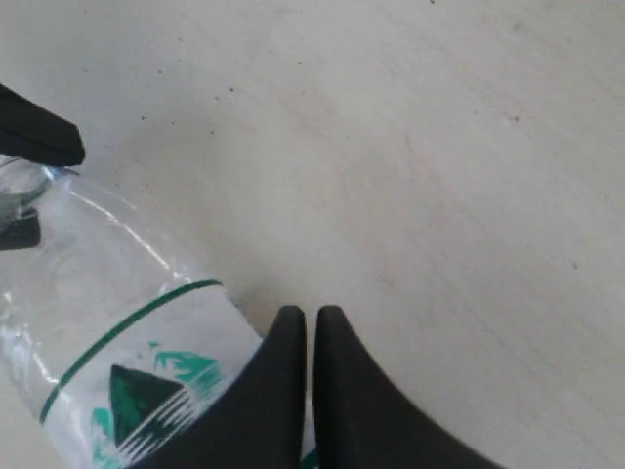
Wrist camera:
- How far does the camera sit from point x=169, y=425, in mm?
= 112
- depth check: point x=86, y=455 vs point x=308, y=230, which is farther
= point x=308, y=230
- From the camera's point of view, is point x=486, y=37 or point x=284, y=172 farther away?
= point x=284, y=172
